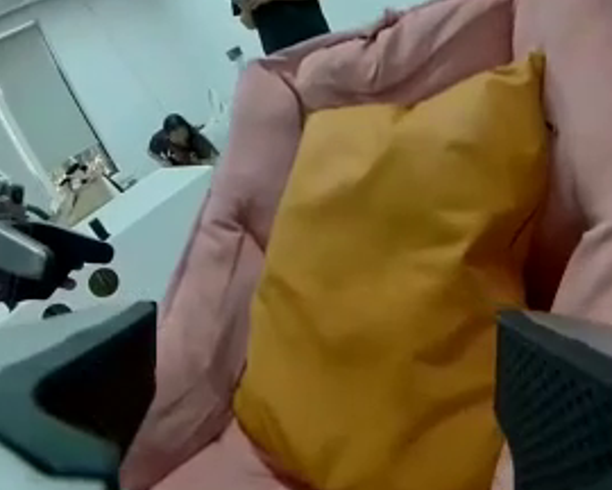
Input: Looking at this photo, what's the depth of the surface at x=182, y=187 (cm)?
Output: Maybe 127.4 cm.
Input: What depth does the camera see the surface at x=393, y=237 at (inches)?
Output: Approximately 12.2 in.
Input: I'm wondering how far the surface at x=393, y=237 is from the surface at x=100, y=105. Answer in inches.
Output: Just about 172.5 in.
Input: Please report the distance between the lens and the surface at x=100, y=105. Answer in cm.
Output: Estimated at 351.2 cm.
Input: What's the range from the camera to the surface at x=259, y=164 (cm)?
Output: It's 57.1 cm away.
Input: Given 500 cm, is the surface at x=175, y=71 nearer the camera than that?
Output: yes
